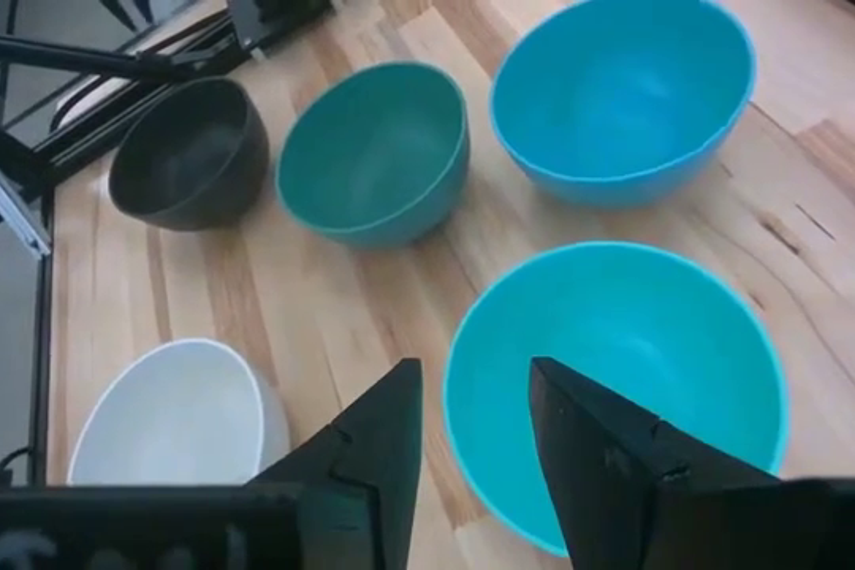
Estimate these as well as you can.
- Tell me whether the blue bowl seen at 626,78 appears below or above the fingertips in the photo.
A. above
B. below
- A
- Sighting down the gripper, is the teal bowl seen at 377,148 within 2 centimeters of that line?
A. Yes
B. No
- B
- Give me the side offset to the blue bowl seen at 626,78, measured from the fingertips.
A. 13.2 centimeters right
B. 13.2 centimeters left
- A
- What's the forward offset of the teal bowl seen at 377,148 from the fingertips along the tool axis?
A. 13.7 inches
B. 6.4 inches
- A
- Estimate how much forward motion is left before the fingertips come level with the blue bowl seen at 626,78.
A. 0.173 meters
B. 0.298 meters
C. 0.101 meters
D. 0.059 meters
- B
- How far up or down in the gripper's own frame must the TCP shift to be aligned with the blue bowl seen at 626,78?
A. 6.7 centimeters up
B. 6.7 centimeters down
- A
